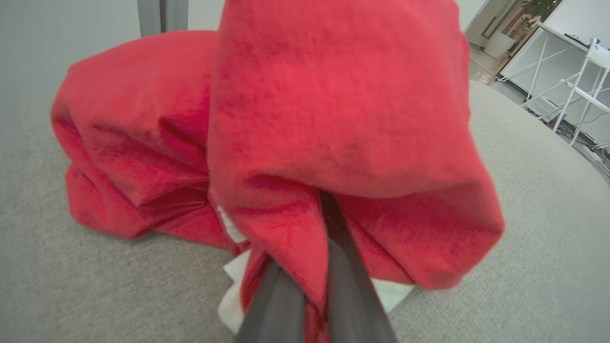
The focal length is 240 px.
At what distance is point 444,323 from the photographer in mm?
136

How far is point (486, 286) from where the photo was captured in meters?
0.162

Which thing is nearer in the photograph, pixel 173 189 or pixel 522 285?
pixel 173 189

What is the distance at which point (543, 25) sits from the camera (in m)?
2.485

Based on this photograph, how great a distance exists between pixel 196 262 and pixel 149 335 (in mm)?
35

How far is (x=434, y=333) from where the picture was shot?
0.428ft

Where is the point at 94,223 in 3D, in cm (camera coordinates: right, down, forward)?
(-10.1, 2.5, 11.3)

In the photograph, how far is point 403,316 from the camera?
132 millimetres

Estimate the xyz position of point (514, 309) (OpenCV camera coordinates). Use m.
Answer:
(0.144, 0.094, 0.157)

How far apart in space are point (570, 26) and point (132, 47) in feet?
13.055

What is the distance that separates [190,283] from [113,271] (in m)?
0.038

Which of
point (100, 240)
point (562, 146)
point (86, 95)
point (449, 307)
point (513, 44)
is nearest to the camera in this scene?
point (86, 95)

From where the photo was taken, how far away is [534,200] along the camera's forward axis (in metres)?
0.263

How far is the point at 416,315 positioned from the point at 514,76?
406.4 centimetres

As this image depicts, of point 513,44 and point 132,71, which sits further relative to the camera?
point 513,44

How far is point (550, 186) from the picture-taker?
305 mm

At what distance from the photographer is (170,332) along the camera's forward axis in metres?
0.104

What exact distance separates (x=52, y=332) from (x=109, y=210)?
0.192 feet

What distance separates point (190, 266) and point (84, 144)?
2.83 inches

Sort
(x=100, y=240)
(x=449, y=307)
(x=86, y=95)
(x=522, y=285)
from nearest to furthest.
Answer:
(x=86, y=95), (x=100, y=240), (x=449, y=307), (x=522, y=285)

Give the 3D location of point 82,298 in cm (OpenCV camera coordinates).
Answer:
(-10.3, 5.9, 10.7)

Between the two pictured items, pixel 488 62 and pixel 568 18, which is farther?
pixel 488 62

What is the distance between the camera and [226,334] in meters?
0.107
